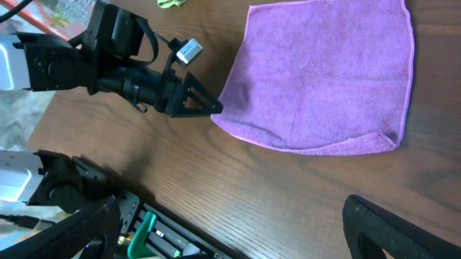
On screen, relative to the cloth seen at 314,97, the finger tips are lower.
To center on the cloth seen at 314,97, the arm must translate right.
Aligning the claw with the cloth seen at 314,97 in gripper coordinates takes 134 mm right and 37 mm down.
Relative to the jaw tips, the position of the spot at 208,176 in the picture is higher.
